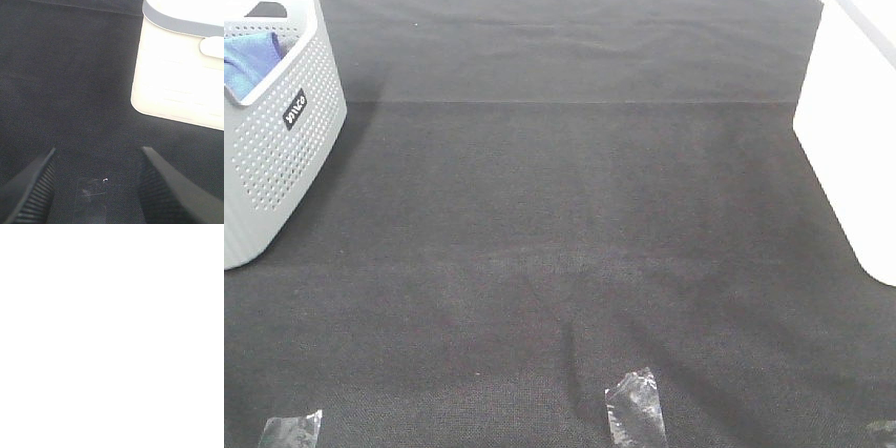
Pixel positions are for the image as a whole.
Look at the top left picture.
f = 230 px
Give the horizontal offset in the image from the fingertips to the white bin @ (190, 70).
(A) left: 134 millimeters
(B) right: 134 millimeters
(B)

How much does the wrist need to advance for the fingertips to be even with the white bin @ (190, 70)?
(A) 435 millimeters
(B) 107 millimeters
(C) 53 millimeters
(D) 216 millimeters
(D)

